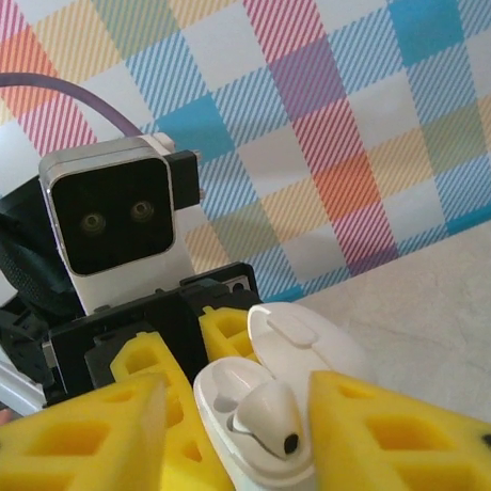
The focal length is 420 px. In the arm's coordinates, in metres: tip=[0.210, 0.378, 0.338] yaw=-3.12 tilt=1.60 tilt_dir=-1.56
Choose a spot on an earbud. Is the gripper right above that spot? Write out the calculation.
Earbud: at (269, 415)
Where the gripper would land: (249, 417)
Offset right in the picture ~ 0.004 m
Offset up in the picture ~ -0.001 m
Picture right, in the arm's axes = (cos(yaw), sin(yaw)) = (cos(-3.12), sin(-3.12)) = (-1.000, -0.022)
Picture up, in the arm's axes = (-sin(yaw), cos(yaw)) = (0.022, -1.000)
Move = offset right * picture right + offset up * picture up = 0.004 * (-1.000, -0.022) + (-0.001) * (0.022, -1.000) = (-0.004, 0.001) m
Goal = tip + move = (0.210, 0.378) + (-0.004, 0.001) = (0.206, 0.379) m
Length of the move = sqrt((-0.004)**2 + 0.001**2) = 0.004 m
Lined up (within 0.02 m)? 0.004 < 0.02, so yes
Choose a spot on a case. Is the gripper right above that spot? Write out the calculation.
Case: at (224, 400)
Where the gripper would land: (249, 417)
Offset right in the picture ~ -0.009 m
Offset up in the picture ~ 0.011 m
Picture right, in the arm's axes = (cos(yaw), sin(yaw)) = (cos(-3.12), sin(-3.12)) = (-1.000, -0.022)
Picture up, in the arm's axes = (-sin(yaw), cos(yaw)) = (0.022, -1.000)
Move = offset right * picture right + offset up * picture up = -0.009 * (-1.000, -0.022) + 0.011 * (0.022, -1.000) = (0.009, -0.011) m
Goal = tip + move = (0.210, 0.378) + (0.009, -0.011) = (0.219, 0.367) m
Length of the move = sqrt(0.009**2 + (-0.011)**2) = 0.014 m
Lined up (within 0.02 m)? 0.014 < 0.02, so yes
